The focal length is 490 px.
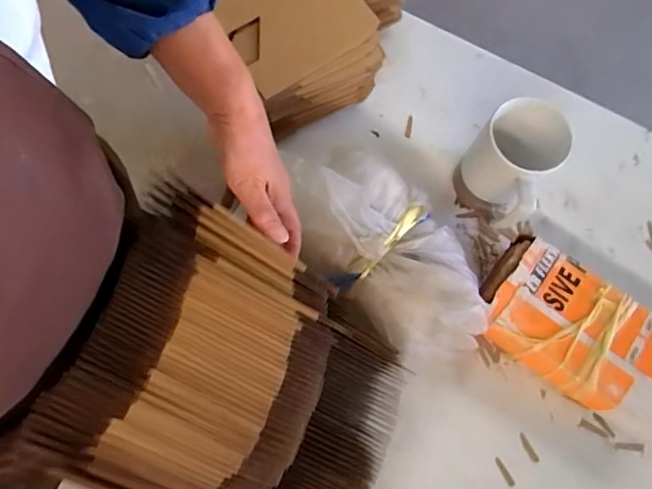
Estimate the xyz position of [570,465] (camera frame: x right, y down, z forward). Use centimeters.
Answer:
(26.8, 24.3, 55.0)

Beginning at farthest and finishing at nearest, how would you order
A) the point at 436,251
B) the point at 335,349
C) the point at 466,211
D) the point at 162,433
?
the point at 466,211, the point at 436,251, the point at 335,349, the point at 162,433

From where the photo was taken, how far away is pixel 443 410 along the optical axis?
1.832ft

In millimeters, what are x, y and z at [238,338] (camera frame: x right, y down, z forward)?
(-66, 70, 361)

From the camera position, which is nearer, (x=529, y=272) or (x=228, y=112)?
(x=228, y=112)

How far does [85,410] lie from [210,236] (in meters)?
0.152

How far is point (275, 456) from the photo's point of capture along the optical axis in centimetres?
34.4

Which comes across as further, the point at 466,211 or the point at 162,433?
the point at 466,211

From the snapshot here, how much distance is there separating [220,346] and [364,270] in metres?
0.199

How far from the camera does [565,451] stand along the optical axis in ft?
1.815

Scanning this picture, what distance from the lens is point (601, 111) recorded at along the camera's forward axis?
675 millimetres

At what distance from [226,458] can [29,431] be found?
0.452 ft

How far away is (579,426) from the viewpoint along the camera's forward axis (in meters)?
0.564

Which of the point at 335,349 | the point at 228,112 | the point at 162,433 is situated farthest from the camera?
the point at 335,349

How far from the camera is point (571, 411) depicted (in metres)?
0.567

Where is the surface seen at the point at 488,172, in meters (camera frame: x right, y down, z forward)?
(0.180, -0.080, 0.550)

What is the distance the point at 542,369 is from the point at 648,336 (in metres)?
0.113

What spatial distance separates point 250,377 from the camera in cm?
35.5

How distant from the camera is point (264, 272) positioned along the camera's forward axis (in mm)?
373

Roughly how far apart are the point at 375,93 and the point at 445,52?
129 mm

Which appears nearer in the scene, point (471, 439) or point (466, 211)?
point (471, 439)

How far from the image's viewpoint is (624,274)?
62.6cm

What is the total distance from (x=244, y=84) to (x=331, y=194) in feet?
0.458
